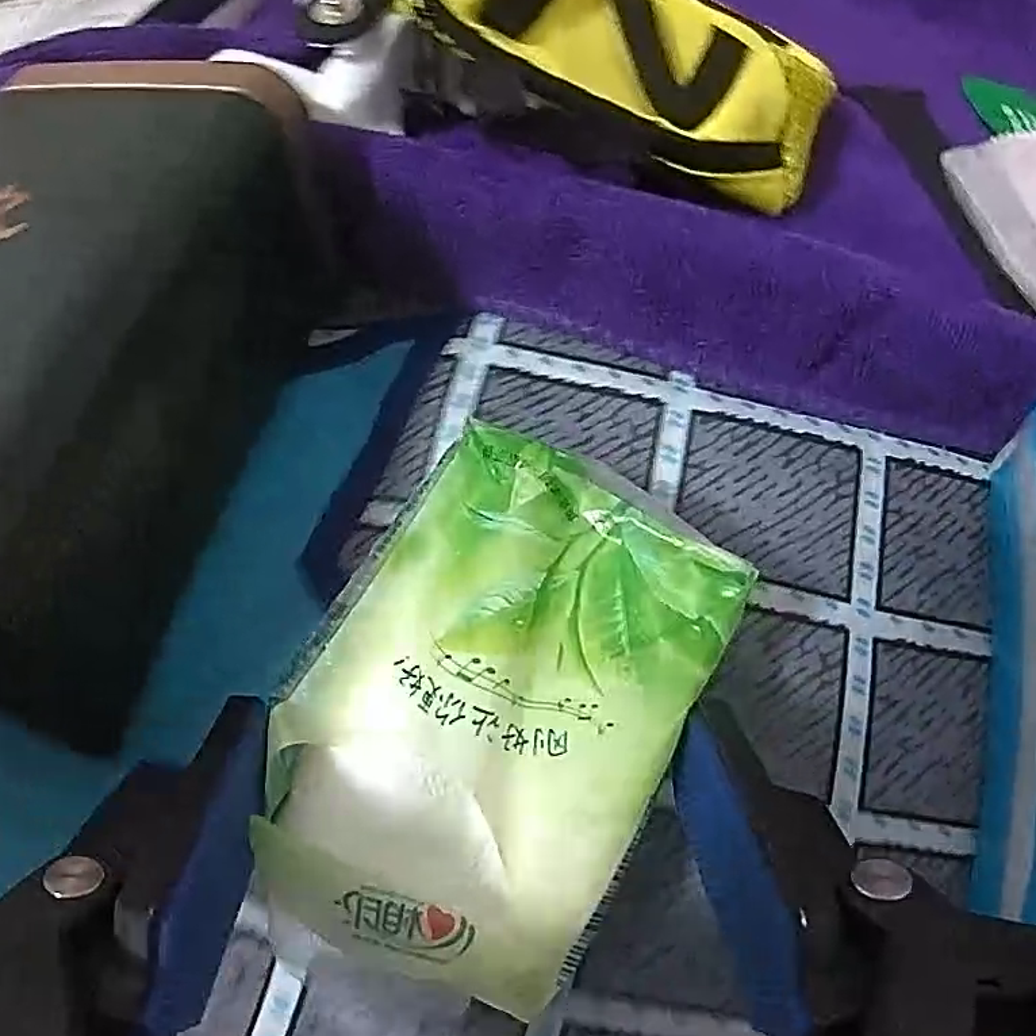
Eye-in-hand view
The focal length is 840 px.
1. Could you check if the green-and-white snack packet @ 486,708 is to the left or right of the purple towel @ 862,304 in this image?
Left.
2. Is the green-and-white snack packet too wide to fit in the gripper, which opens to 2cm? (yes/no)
Yes.
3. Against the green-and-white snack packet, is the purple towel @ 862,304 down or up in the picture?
Up.
